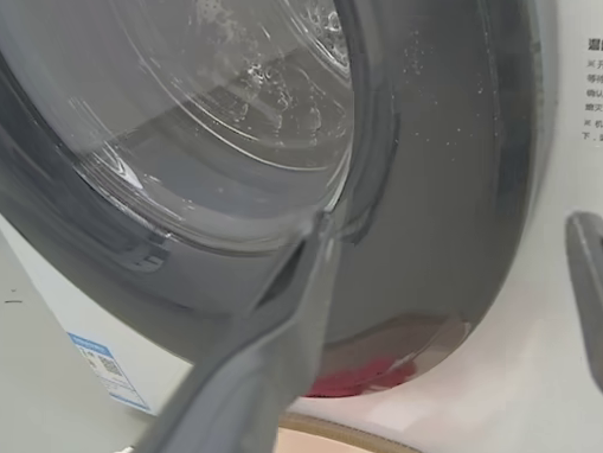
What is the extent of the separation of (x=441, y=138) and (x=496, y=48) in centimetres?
4.5

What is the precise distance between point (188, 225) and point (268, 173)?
2.55 inches

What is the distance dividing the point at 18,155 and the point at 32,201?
0.03 meters

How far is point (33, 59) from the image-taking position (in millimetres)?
429

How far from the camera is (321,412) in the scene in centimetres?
47.6

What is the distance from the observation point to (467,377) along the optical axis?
0.35 meters

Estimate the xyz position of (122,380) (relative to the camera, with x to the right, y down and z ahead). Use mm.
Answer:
(-179, 156, 667)

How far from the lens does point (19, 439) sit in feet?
2.44

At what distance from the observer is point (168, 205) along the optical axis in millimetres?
442

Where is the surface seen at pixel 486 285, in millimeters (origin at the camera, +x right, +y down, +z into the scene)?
(80, 26, 250)

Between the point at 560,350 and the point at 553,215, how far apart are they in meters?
0.09

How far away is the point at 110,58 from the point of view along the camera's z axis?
0.43 meters

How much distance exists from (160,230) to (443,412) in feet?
0.76

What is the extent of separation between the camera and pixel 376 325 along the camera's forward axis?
31.1 cm

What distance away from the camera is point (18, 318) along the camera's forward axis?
36.48 inches

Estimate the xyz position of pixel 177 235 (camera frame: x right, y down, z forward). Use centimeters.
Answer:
(-8.4, 0.5, 43.2)

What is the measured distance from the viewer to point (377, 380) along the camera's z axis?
34.2cm
